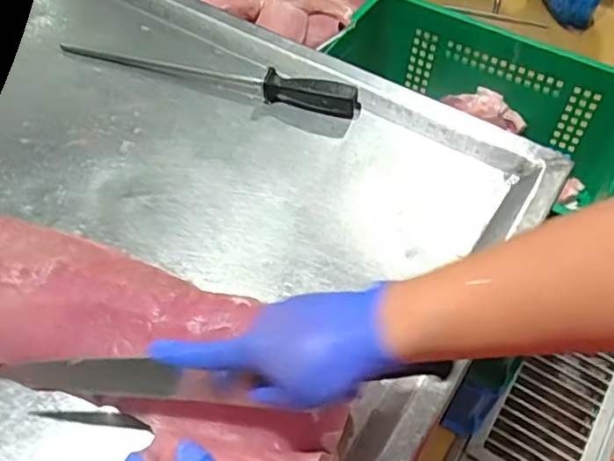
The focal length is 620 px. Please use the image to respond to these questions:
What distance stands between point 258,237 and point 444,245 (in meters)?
0.201

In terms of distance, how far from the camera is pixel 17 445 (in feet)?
1.736

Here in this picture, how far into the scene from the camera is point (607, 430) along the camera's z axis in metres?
1.370

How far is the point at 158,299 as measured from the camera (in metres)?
0.524

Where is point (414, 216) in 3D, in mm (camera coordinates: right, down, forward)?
(121, -15, 694)

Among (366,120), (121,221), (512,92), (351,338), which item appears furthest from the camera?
(512,92)

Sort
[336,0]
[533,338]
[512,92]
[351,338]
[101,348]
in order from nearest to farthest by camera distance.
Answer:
1. [533,338]
2. [351,338]
3. [101,348]
4. [512,92]
5. [336,0]

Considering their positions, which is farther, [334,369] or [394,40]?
[394,40]

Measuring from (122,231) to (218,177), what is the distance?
0.127 meters

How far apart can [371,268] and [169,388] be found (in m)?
0.253

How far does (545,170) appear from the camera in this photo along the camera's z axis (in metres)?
0.698

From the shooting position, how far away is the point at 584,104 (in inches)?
41.99

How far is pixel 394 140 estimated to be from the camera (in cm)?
75.9

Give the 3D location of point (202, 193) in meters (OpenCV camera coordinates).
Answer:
(-0.120, -0.042, 0.708)

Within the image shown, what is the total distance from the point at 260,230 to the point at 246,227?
16 mm

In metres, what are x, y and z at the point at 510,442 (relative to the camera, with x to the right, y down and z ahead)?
(0.462, 0.481, 1.396)

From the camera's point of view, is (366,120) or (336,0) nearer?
(366,120)

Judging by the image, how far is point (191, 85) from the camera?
0.803 metres

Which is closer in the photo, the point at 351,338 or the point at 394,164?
the point at 351,338

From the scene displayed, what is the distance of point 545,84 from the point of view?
108.0cm

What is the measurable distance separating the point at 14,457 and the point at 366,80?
0.567m

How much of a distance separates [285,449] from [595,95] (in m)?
0.849

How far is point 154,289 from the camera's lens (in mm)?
532
